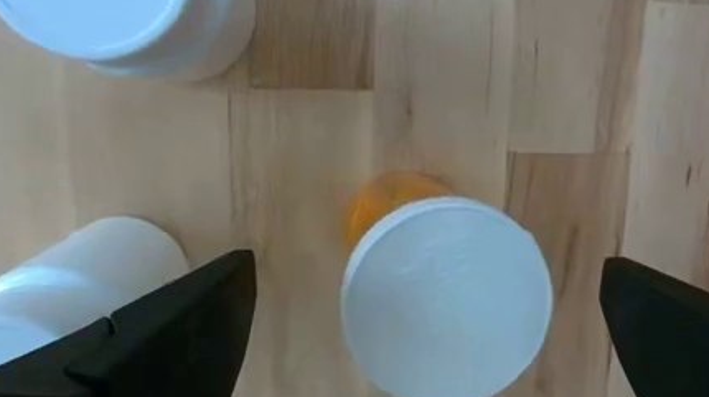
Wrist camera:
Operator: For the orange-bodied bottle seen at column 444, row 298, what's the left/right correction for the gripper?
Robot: It's 0.001 meters to the right.
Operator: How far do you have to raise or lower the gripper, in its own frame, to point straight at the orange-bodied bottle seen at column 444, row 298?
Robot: Go 0.003 meters down.
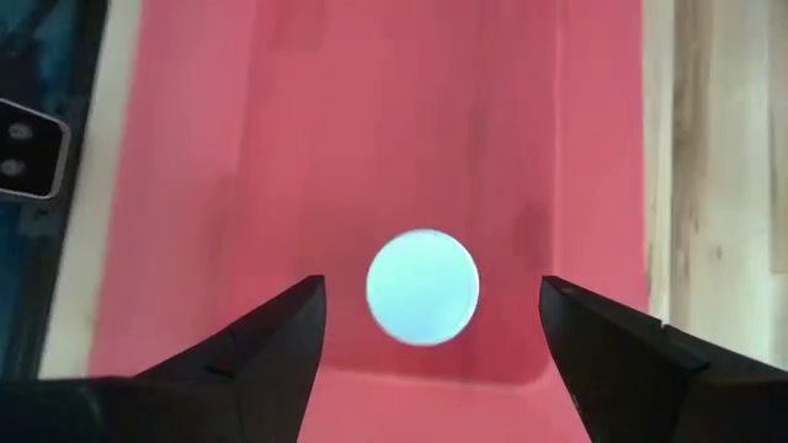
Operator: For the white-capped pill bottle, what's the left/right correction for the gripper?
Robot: It's 0.004 meters to the left.
